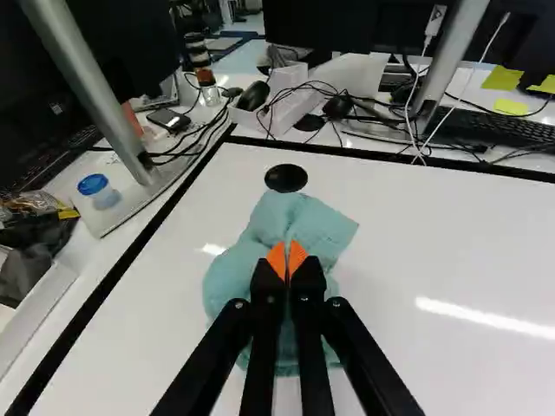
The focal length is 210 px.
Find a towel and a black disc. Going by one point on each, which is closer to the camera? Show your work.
Towel: pixel (325, 226), depth ≈ 20.9 cm
Black disc: pixel (286, 178), depth ≈ 41.4 cm
Comparison: 20.9 < 41.4
Closer to the camera: towel
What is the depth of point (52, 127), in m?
0.338
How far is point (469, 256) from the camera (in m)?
0.298
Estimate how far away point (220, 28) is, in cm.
506.7
